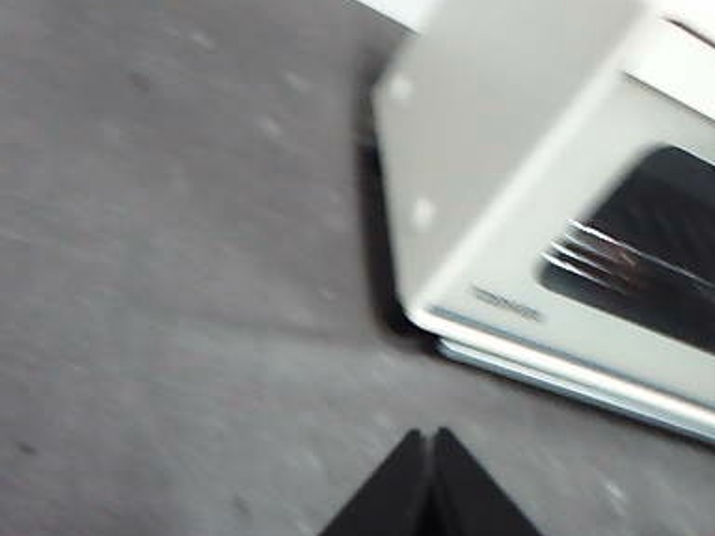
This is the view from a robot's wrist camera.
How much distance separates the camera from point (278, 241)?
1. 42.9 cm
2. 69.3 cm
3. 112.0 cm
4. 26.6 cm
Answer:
1
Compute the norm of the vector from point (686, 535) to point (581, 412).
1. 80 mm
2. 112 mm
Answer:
1
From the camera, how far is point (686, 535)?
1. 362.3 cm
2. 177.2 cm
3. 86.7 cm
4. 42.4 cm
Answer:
4
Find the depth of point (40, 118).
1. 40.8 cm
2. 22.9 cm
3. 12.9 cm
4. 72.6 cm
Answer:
1
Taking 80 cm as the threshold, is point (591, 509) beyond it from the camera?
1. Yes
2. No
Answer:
2
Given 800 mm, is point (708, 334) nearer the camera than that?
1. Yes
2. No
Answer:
1
